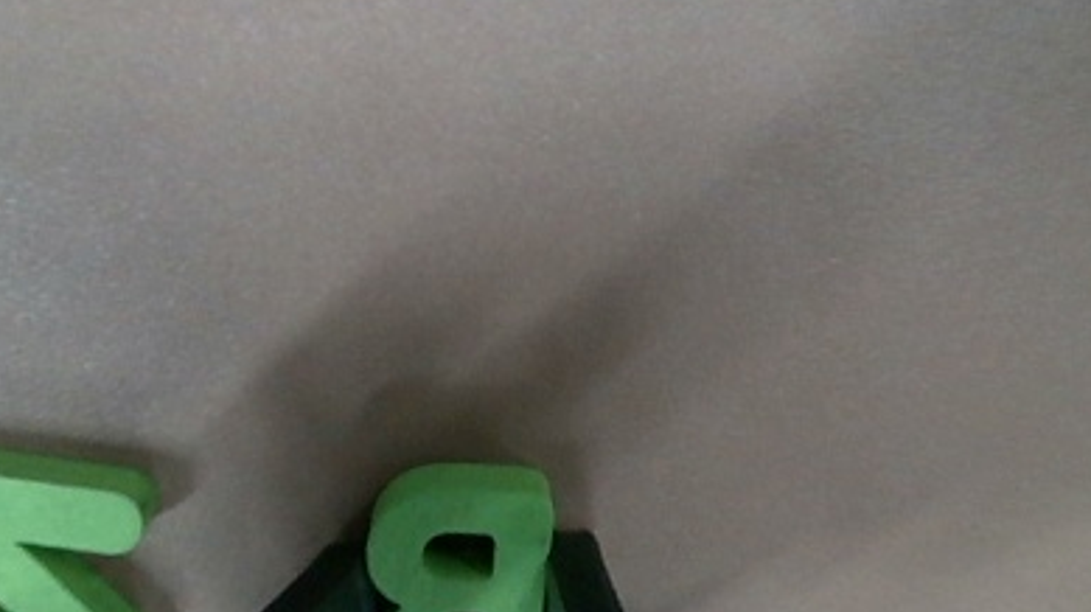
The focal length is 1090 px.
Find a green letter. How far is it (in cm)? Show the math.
Pixel: (461, 531)
Edges: (374, 582), (545, 582)
Size in the image = 545 - 374 = 171 px
True size ~ 2.2 cm
Depth = focal length * true size / size in the image = 1090 * 2.2 / 171 = 14.0 cm
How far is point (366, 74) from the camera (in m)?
0.141
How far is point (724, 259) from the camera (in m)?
0.147
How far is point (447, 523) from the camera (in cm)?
14.1
